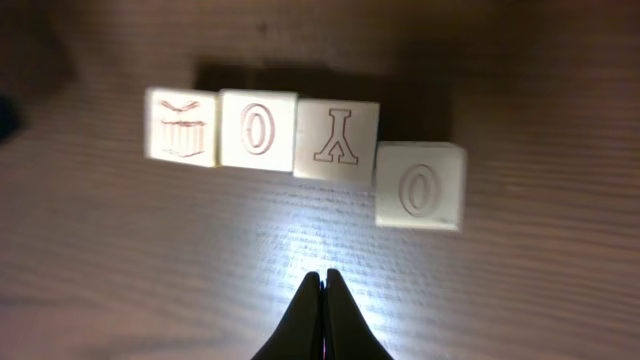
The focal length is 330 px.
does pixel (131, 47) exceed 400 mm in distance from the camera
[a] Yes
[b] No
b
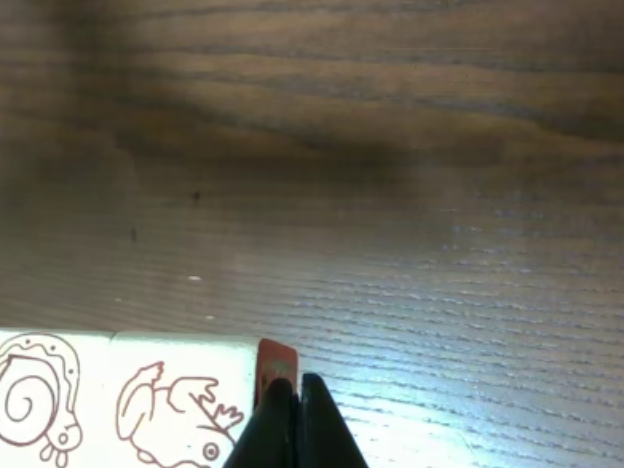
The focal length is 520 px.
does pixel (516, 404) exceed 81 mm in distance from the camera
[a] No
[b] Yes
b
